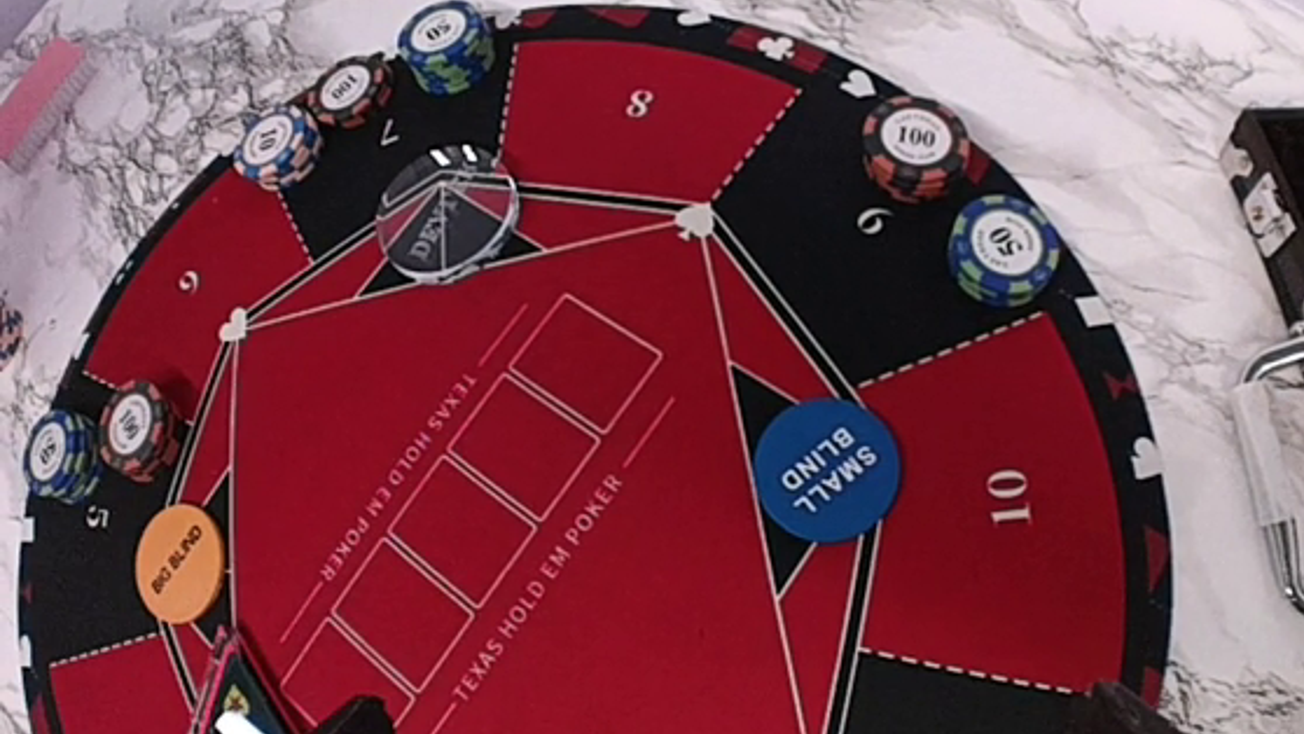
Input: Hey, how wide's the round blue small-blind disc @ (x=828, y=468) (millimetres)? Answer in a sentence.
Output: The real width of the round blue small-blind disc @ (x=828, y=468) is roughly 48mm.
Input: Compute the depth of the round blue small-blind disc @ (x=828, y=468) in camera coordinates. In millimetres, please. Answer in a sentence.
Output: The camera sees the round blue small-blind disc @ (x=828, y=468) at a depth of 262mm.
